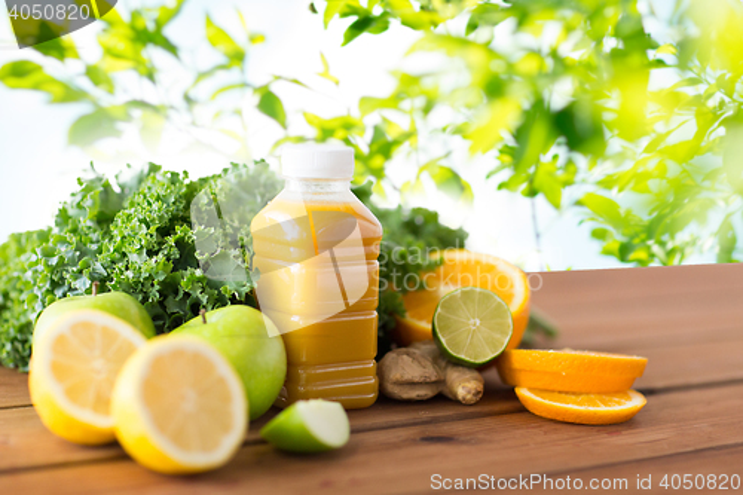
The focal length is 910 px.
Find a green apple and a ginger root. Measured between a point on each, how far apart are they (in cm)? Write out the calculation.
Green apple: pixel (100, 303), depth ≈ 47.6 cm
Ginger root: pixel (427, 375), depth ≈ 52.3 cm
Offset in the image plane ≈ 17.9 cm
Depth offset = 52.3 − 47.6 = 4.7 cm
Distance = √(offset in the image plane² + depth offset²) = √(17.9² + 4.7²) = 18.5 cm
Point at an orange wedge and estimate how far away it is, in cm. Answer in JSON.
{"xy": [571, 370], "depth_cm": 49.4}
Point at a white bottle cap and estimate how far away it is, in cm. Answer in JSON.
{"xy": [317, 161], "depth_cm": 48.6}
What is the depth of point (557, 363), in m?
0.50
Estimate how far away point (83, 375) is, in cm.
43.7
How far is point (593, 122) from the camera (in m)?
0.70
